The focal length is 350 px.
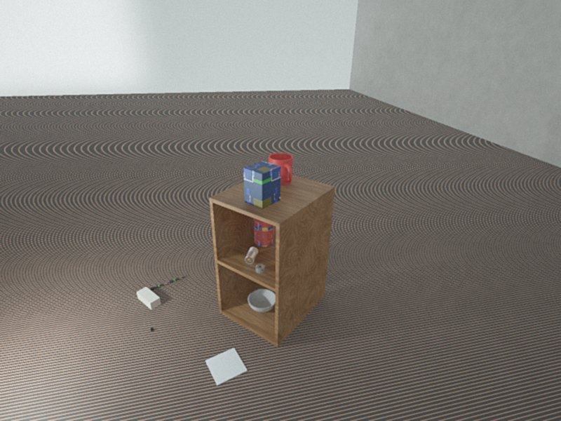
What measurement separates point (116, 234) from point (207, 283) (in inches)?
22.26

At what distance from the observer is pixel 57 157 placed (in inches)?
94.92

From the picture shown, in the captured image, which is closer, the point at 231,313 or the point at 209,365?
the point at 209,365

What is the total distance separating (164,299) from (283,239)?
1.836 feet

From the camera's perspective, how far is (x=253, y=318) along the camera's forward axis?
1081mm

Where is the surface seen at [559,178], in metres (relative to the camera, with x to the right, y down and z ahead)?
(1.783, -0.204, 2.203)

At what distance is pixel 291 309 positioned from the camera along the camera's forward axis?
998mm

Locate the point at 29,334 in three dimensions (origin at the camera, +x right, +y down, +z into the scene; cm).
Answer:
(-74.5, 36.7, 102.4)

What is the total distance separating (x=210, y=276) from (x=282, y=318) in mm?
413

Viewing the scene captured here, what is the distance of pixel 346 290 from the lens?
48.05 inches

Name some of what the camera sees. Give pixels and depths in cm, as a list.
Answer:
- tile (226, 366): 93.3 cm
- bowl (261, 299): 114.6 cm
- block (149, 297): 113.0 cm
- box (262, 184): 83.9 cm

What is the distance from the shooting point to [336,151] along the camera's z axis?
8.647 feet

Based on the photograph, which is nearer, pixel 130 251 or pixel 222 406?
pixel 222 406

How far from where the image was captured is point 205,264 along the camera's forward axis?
4.405ft

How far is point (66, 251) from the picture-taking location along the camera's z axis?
1.40 meters

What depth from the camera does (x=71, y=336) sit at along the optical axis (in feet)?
3.34

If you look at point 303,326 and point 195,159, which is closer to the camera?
point 303,326

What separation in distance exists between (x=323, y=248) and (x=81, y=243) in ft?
3.45
